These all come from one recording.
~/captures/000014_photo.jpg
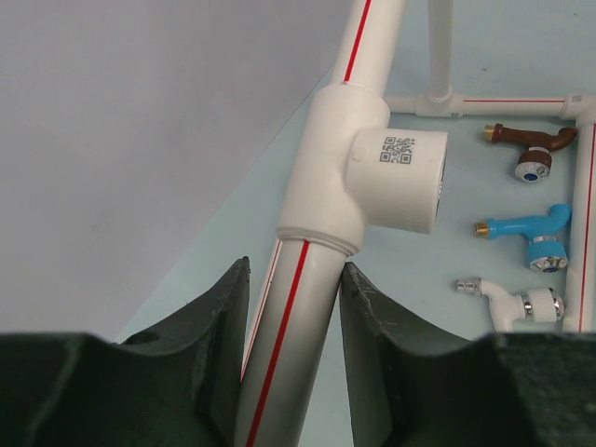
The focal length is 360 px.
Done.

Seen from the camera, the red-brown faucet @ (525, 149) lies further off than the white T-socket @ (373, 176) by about 36.4 cm.
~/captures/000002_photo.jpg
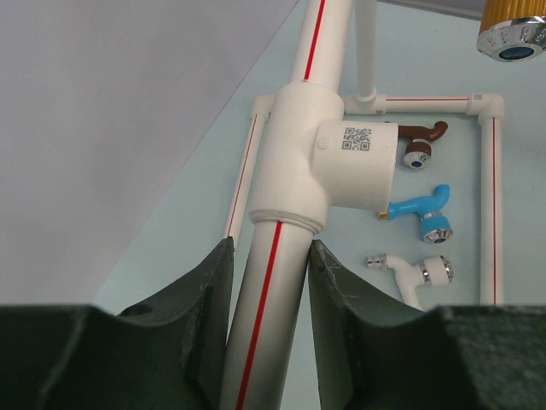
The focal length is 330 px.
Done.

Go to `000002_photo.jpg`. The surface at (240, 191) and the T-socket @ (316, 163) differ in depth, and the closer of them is the T-socket @ (316, 163).
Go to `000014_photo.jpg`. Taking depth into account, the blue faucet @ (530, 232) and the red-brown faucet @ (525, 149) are 12.5 cm apart.
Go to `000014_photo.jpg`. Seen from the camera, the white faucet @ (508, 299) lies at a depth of 42.1 cm.
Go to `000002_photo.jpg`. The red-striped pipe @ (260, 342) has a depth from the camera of 11.9 cm.
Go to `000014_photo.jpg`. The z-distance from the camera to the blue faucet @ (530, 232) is 43.9 cm.
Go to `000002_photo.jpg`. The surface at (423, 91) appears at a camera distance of 56.2 cm.
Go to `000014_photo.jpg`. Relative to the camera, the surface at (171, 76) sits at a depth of 45.6 cm.
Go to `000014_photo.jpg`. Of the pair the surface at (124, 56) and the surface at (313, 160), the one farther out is the surface at (124, 56).
